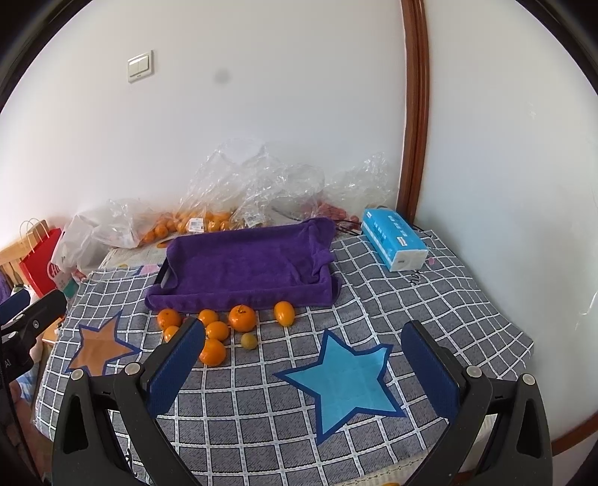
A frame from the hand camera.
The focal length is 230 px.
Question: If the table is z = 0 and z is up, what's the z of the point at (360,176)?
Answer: about 98 mm

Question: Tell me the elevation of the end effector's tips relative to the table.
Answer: about 184 mm

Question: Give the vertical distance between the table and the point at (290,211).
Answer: about 36 mm

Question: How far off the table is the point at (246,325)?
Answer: about 15 mm

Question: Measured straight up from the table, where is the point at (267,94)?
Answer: about 322 mm

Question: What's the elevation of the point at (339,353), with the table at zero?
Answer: about 0 mm

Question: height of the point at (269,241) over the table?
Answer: about 0 mm

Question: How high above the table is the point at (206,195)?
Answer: about 82 mm

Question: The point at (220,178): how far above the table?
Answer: about 116 mm

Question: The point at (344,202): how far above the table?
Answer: about 29 mm

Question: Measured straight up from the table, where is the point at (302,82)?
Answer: about 352 mm

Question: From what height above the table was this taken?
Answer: about 293 mm

